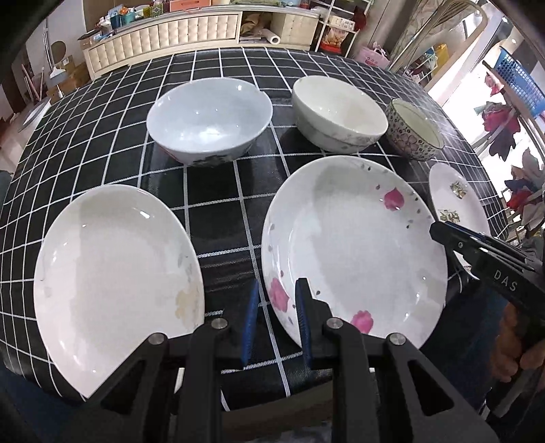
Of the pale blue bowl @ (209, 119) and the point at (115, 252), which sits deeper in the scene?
The pale blue bowl @ (209, 119).
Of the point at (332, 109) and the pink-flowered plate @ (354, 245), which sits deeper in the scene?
The point at (332, 109).
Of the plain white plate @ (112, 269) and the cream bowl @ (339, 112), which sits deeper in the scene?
The cream bowl.
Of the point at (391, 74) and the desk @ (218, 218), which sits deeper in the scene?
The point at (391, 74).
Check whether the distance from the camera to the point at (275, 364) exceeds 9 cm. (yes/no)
Yes.
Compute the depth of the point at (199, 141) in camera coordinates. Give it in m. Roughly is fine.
Approx. 0.19 m.
